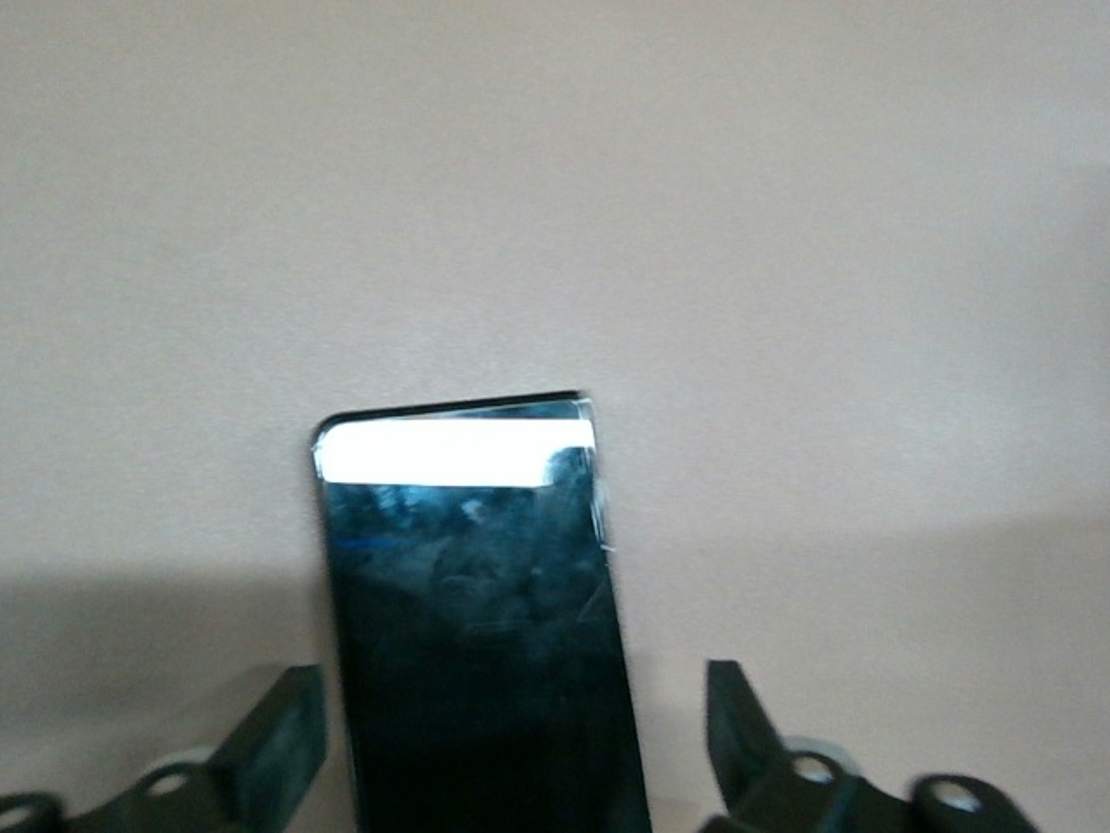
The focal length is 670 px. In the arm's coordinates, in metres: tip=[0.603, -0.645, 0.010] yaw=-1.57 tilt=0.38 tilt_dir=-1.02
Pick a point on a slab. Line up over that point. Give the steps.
Slab: at (515, 693)
Where the gripper would land: (509, 669)
Offset right in the picture ≈ 0.002 m
Offset up in the picture ≈ -0.006 m
Picture right, in the arm's axes = (cos(yaw), sin(yaw)) = (cos(-1.57), sin(-1.57)) = (0.001, -1.000)
Picture up, in the arm's axes = (-sin(yaw), cos(yaw)) = (1.000, 0.001)
Move = offset right · picture right + offset up · picture up = 0.002 · (0.001, -1.000) + (-0.006) · (1.000, 0.001) = (-0.006, -0.002) m
New position = tip + move = (0.603, -0.645) + (-0.006, -0.002) = (0.597, -0.647) m
Length of the move = √((-0.006)² + (-0.002)²) = 0.006 m
Lined up to begin with (within 0.02 m)? 0.006 < 0.02, so yes
